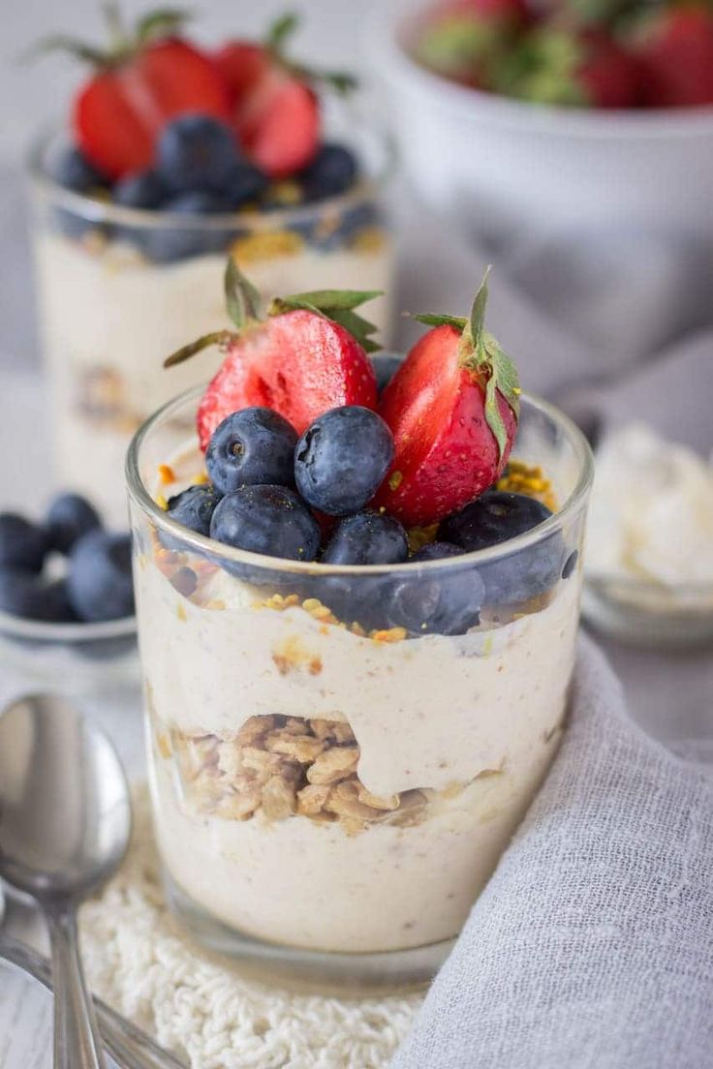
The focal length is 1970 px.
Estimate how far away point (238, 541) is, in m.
0.322
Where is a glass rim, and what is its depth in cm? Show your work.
Location: (356, 569)
Edge pixels: (138, 505), (577, 509)
Apparent size = √((577 - 138)² + (509 - 505)²) = 439 px
True size ≈ 7.3 cm
Depth = focal length · true size / apparent size = 1970 · 7.3 / 439 = 32.8 cm
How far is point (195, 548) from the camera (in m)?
0.324
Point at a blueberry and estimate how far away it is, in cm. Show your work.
Location: (502, 528)
Edge pixels: (472, 502), (545, 590)
Apparent size = √((545 - 472)² + (590 - 502)²) = 114 px
True size ≈ 1.9 cm
Depth = focal length · true size / apparent size = 1970 · 1.9 / 114 = 32.8 cm
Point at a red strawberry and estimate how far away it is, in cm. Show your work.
Location: (449, 419)
Edge pixels: (421, 524), (485, 278)
Apparent size = √((485 - 421)² + (524 - 278)²) = 254 px
True size ≈ 4.3 cm
Depth = focal length · true size / apparent size = 1970 · 4.3 / 254 = 33.4 cm
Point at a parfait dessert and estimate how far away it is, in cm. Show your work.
Location: (352, 623)
Edge pixels: (347, 975), (373, 296)
Apparent size = √((373 - 347)² + (975 - 296)²) = 679 px
True size ≈ 11.6 cm
Depth = focal length · true size / apparent size = 1970 · 11.6 / 679 = 33.7 cm
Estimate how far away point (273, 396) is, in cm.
35.2
